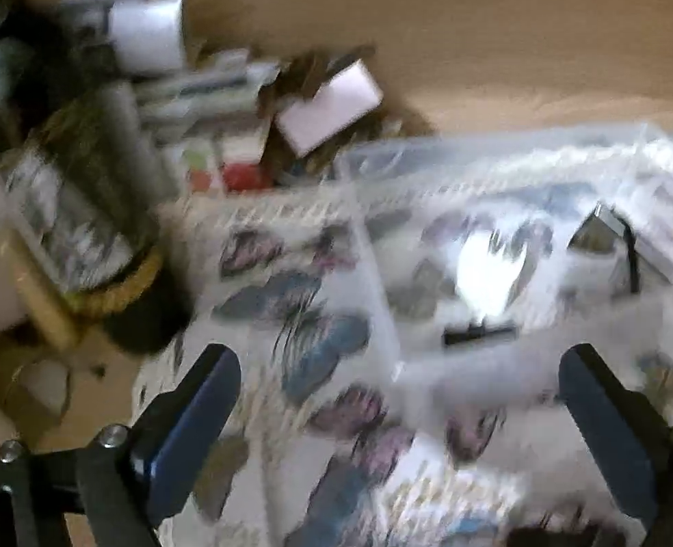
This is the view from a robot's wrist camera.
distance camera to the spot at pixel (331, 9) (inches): 11.5
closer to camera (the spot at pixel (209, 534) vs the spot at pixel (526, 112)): spot at pixel (209, 534)
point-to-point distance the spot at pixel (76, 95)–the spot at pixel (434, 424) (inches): 9.4
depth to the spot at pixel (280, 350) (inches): 9.5
